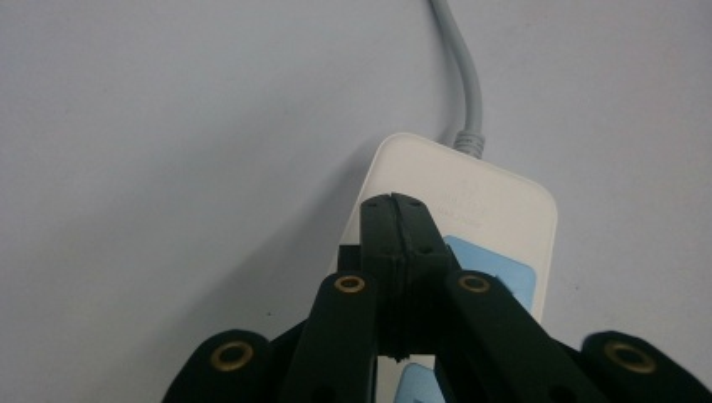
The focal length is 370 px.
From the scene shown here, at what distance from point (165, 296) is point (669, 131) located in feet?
0.822

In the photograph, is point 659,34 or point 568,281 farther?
point 659,34

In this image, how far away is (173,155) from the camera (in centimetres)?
15.2

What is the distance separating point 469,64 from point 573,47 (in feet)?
0.220

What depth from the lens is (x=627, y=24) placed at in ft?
0.696

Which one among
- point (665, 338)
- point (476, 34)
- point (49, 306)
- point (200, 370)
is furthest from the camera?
point (476, 34)

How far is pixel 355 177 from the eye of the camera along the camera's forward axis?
0.159 m

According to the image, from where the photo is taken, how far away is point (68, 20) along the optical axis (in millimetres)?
167

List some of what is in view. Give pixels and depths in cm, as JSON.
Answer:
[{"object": "blue sockets", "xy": [513, 271], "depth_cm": 12.3}]

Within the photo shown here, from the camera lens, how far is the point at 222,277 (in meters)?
0.138

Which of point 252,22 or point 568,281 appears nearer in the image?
point 568,281

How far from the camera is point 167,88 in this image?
0.162 m

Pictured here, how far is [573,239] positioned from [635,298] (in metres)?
0.035

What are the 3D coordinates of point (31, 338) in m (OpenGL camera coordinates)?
(-0.111, -0.047, -0.124)

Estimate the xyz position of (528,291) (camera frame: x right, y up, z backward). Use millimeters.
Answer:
(57, -30, -120)

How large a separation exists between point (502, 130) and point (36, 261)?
0.663 feet

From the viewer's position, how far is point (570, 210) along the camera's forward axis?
0.548 feet

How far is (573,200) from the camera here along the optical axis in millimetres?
169
